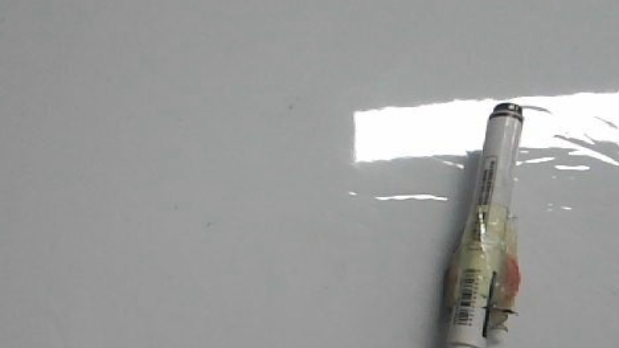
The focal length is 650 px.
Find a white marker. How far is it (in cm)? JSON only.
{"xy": [482, 260], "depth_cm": 26.0}
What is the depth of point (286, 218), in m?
0.29
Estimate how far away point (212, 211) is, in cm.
29.4
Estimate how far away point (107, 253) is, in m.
0.29
